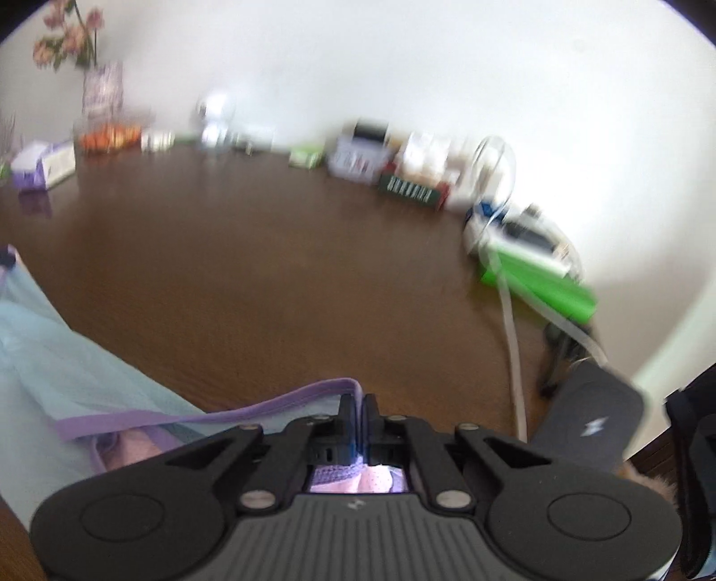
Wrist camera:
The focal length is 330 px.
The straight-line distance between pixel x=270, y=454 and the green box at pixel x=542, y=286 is 36.2 cm.
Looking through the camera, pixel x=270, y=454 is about 7.4 cm away.
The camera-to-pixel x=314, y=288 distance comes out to 29.9 cm.
